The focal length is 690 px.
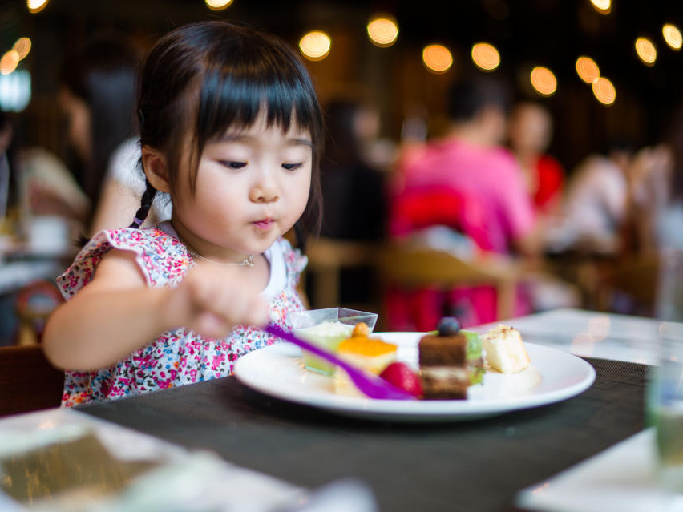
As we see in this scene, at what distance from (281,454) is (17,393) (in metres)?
0.68

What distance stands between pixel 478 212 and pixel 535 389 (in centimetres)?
282

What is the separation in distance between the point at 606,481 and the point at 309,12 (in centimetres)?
978

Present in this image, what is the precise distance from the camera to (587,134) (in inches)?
417

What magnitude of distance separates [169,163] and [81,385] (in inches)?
16.1

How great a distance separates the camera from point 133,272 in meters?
1.12

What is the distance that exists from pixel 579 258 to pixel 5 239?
3.15 metres

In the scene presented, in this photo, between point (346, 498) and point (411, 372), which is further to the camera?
point (411, 372)

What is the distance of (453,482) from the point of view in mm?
595

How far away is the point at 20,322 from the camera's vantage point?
266cm

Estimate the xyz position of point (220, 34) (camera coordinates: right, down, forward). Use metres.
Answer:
(-0.22, -0.40, 1.26)

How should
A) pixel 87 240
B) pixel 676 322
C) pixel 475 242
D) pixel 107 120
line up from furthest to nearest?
pixel 475 242 > pixel 107 120 > pixel 87 240 > pixel 676 322

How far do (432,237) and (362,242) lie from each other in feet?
6.27

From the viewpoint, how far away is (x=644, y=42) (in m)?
3.77

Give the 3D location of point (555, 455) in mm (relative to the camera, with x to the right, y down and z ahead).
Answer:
(208, 194, 673)

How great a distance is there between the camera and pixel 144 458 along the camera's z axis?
0.60 metres

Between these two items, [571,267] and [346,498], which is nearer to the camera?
[346,498]

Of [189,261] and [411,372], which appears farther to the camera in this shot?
[189,261]

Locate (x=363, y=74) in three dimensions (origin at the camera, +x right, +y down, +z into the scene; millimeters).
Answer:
(320, -2642, 10065)

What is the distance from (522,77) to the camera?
10.7 metres

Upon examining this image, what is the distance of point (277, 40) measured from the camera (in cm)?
135

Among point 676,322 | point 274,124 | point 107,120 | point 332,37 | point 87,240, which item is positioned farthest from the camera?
point 332,37

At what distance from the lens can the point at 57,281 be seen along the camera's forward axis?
1.24m
